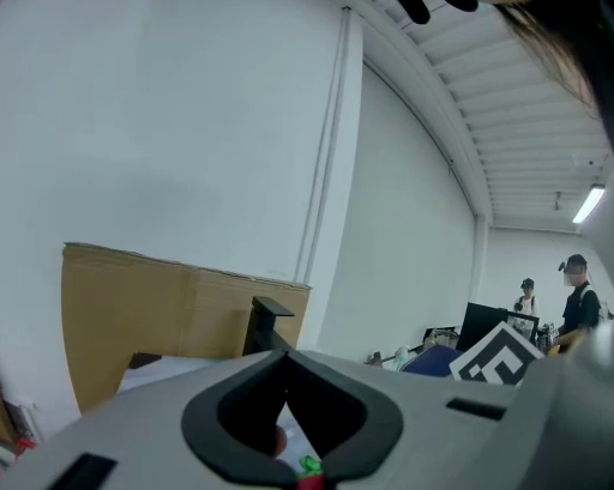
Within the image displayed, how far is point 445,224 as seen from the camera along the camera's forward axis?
67.43 inches

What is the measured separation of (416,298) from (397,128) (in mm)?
1314

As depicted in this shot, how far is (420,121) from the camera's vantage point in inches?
56.27

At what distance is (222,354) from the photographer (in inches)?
13.97

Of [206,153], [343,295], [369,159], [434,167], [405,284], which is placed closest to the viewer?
[206,153]

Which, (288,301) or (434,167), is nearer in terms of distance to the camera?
(288,301)

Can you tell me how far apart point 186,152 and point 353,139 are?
531mm

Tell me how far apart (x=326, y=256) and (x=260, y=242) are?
7.95 inches

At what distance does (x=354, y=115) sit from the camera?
61.1 cm

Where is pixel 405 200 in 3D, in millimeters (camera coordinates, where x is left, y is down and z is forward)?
(-679, -310, 1176)

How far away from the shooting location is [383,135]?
104.0 centimetres

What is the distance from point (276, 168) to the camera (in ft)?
1.56

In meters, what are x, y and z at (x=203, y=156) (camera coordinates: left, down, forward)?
(0.238, -0.216, 0.367)

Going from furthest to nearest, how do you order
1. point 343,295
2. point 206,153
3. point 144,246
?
1. point 343,295
2. point 206,153
3. point 144,246

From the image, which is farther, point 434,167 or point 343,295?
point 434,167

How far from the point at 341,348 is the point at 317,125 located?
3.304 ft

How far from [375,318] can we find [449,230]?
5.001ft

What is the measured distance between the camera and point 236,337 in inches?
14.88

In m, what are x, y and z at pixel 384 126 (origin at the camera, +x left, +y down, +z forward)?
(-0.515, -0.778, 1.056)

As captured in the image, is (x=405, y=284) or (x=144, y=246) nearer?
(x=144, y=246)

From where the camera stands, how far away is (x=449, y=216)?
1793 mm

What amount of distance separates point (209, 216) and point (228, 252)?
96 millimetres

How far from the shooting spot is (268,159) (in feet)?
1.51
